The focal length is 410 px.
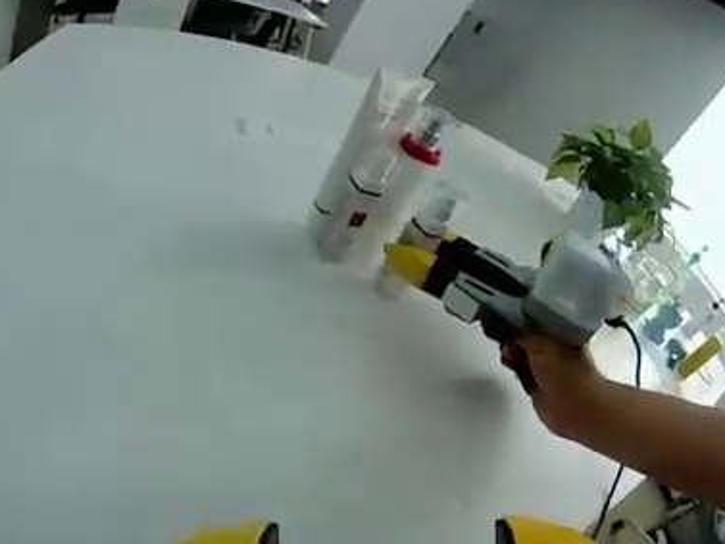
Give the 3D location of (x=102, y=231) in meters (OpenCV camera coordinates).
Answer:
(-0.215, -0.042, 0.288)

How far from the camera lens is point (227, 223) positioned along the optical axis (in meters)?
0.364

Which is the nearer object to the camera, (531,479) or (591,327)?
(591,327)

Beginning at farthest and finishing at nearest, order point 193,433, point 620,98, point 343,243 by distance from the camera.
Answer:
point 620,98 → point 343,243 → point 193,433

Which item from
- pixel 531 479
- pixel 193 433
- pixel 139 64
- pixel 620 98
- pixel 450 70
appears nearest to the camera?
pixel 193 433

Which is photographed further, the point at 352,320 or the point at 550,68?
the point at 550,68

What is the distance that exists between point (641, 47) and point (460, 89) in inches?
62.68

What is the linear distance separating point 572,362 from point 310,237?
0.267 metres

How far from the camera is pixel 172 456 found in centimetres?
19.4

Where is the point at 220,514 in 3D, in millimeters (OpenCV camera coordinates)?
(-80, 128, 182)

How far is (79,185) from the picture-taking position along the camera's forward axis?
31.2 centimetres

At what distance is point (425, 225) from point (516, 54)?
3.173 m

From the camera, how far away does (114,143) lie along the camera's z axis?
15.02 inches

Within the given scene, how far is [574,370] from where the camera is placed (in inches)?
11.24

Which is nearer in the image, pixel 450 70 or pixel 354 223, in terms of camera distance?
pixel 354 223

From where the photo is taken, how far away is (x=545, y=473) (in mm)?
310

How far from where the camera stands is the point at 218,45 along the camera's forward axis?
2.728ft

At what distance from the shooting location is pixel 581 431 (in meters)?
0.278

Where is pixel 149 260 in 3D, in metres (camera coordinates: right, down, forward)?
(-0.168, -0.015, 0.290)

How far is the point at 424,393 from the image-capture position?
12.57 inches

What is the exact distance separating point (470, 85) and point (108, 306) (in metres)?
3.463

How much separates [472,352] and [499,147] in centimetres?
115.1

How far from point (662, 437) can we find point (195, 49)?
3.303ft
